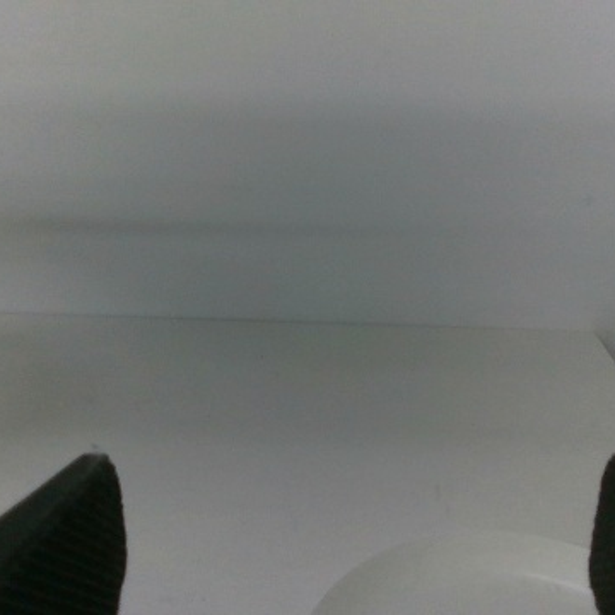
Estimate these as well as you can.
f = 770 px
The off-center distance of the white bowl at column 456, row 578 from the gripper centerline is 5.8 cm right.
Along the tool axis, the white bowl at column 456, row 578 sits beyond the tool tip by 20.3 cm.
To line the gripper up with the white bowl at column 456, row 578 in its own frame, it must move 18.0 cm down.
